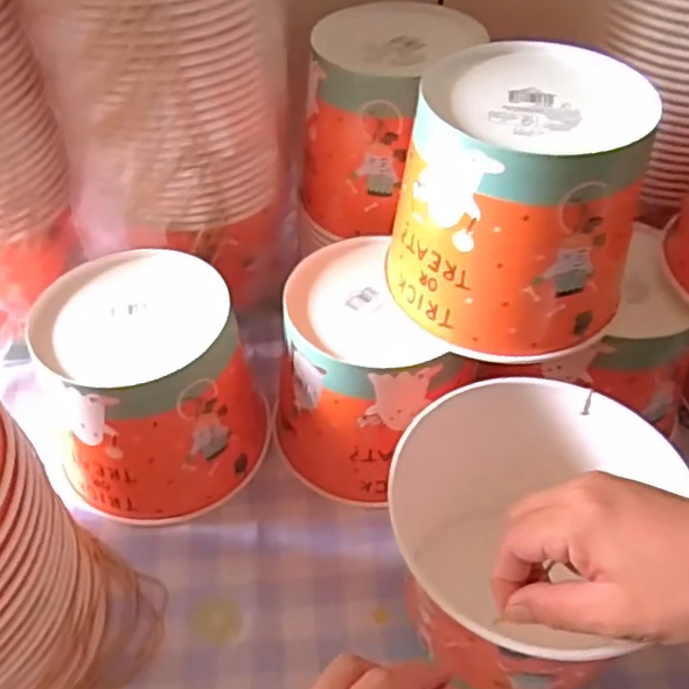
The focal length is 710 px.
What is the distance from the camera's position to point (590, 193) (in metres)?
0.37

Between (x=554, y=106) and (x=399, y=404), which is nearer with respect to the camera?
(x=554, y=106)

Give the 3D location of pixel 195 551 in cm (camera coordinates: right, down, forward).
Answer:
(-10.5, 14.6, 50.4)

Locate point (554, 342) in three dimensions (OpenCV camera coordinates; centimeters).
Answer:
(12.9, -0.1, 43.9)

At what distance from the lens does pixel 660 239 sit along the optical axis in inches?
20.69

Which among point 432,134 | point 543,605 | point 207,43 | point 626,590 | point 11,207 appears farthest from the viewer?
point 11,207

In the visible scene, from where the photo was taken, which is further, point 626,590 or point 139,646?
point 139,646

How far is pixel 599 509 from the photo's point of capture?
0.29 metres

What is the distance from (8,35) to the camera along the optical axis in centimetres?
48.0

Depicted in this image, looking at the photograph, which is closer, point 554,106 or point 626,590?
point 626,590

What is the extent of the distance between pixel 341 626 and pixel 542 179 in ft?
1.01

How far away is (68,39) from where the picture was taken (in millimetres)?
441

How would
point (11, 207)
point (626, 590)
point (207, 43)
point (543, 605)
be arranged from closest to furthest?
1. point (626, 590)
2. point (543, 605)
3. point (207, 43)
4. point (11, 207)

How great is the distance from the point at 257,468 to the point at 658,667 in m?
0.30

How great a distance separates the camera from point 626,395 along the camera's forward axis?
1.594 feet

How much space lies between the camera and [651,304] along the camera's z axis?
490 millimetres

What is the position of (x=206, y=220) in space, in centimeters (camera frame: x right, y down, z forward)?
(-10.4, -9.3, 53.5)

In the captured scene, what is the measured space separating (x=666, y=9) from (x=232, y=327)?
359mm

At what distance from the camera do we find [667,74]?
496mm

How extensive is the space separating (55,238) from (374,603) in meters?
0.38

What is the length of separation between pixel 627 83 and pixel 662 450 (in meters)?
0.21

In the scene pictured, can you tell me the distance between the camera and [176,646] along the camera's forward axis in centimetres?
45.8

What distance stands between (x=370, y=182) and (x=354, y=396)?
0.17 metres
